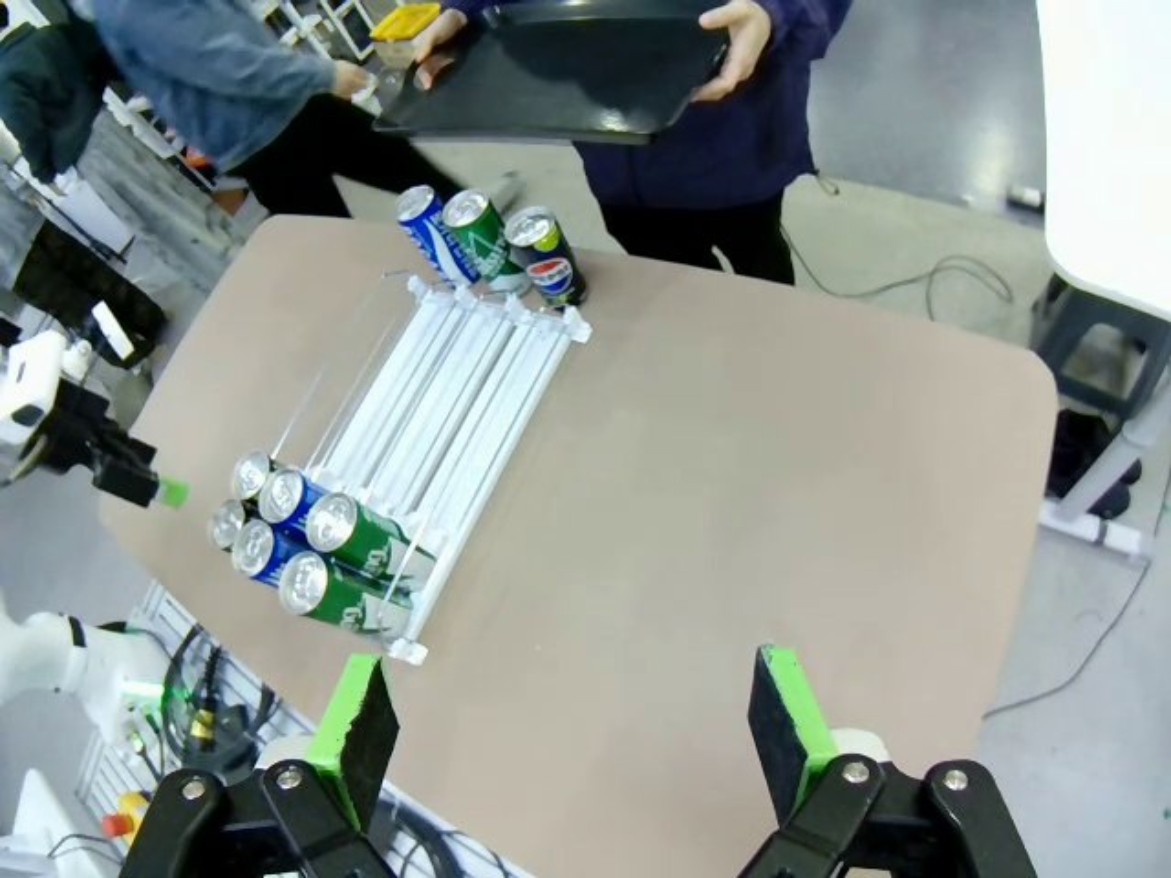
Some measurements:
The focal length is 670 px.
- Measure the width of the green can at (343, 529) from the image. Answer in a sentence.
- The real width of the green can at (343, 529) is roughly 0.052 metres.
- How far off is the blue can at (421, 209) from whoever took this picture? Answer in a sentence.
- From the lens, the blue can at (421, 209) is about 0.662 metres away.
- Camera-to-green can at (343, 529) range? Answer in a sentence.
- Along the camera's viewing axis, the green can at (343, 529) is 0.507 metres out.
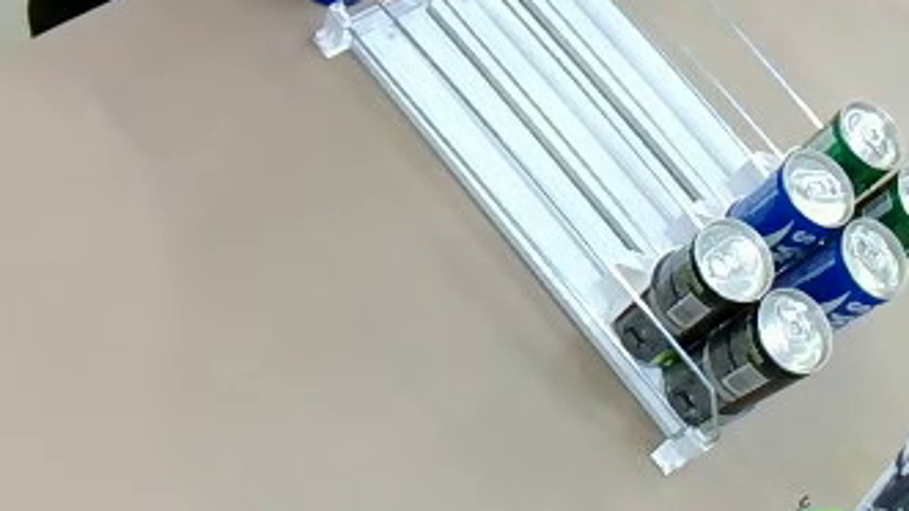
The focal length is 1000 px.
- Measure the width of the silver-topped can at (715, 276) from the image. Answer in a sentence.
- The real width of the silver-topped can at (715, 276) is roughly 0.049 metres.
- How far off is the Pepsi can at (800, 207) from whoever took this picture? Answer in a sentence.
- From the lens, the Pepsi can at (800, 207) is about 0.555 metres away.
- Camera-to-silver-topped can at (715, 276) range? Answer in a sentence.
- Along the camera's viewing axis, the silver-topped can at (715, 276) is 0.540 metres out.
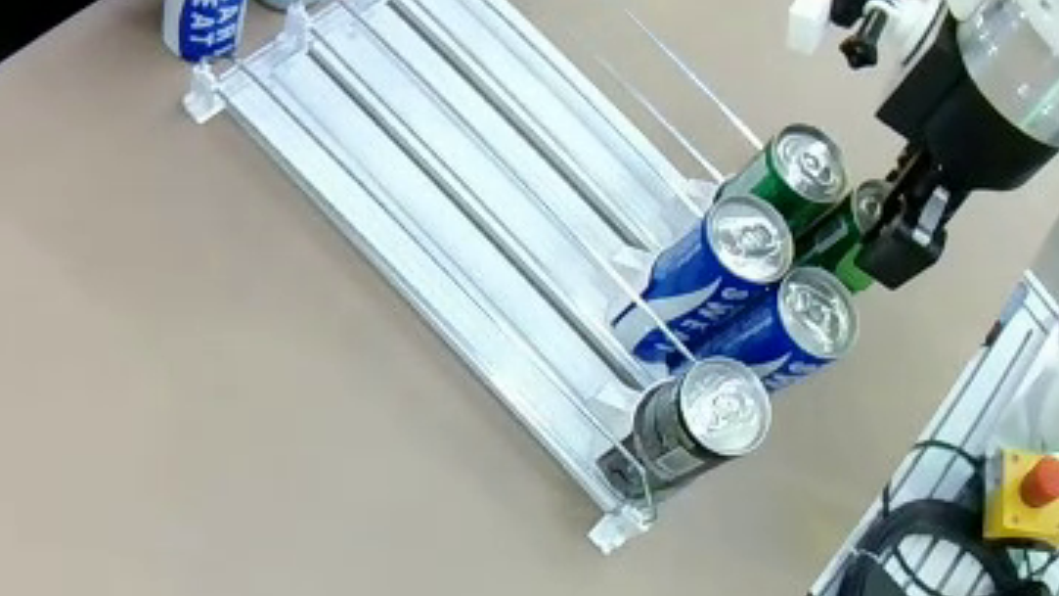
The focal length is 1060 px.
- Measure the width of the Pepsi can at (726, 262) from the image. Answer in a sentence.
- The real width of the Pepsi can at (726, 262) is roughly 0.050 metres.
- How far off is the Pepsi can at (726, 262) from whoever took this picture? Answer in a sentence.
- From the lens, the Pepsi can at (726, 262) is about 0.530 metres away.
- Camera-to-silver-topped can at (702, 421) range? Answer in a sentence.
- Along the camera's viewing axis, the silver-topped can at (702, 421) is 0.521 metres out.
